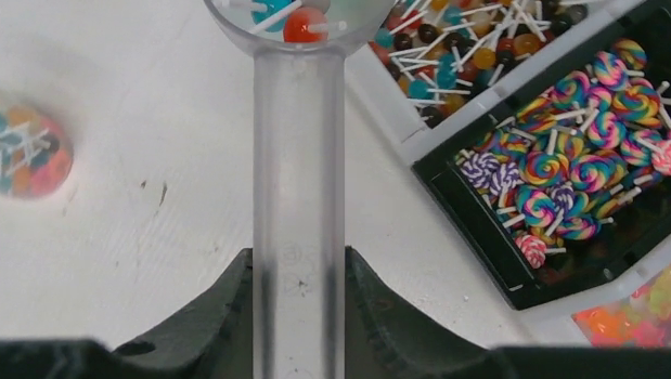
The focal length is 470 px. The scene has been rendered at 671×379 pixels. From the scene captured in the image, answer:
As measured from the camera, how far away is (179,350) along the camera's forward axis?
0.230 ft

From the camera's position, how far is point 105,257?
32.6 centimetres

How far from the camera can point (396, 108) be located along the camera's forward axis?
316 millimetres

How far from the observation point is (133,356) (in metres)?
0.063

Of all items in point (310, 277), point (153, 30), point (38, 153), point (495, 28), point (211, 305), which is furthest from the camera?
point (153, 30)

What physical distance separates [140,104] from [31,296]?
159 mm

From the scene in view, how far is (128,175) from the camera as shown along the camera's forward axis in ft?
1.105

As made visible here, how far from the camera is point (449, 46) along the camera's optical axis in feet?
1.139

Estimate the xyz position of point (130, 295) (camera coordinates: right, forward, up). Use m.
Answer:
(-0.147, 0.323, -0.076)

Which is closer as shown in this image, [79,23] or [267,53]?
[267,53]

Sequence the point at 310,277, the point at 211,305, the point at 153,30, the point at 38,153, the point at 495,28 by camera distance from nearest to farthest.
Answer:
the point at 211,305 → the point at 310,277 → the point at 38,153 → the point at 495,28 → the point at 153,30

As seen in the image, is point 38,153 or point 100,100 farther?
point 100,100

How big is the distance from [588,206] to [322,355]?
27.1 centimetres

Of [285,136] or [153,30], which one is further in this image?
[153,30]

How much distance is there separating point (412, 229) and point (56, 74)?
0.962 ft

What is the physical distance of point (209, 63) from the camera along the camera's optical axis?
0.356 metres

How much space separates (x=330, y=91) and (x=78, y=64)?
304 mm

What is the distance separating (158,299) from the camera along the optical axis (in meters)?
0.324

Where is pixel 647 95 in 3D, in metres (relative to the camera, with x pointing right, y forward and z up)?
(0.204, 0.319, 0.061)

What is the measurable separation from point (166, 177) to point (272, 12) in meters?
0.246

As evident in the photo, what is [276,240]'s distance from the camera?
0.119 meters

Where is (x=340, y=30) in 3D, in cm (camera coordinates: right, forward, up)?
(0.1, 12.3, 4.1)
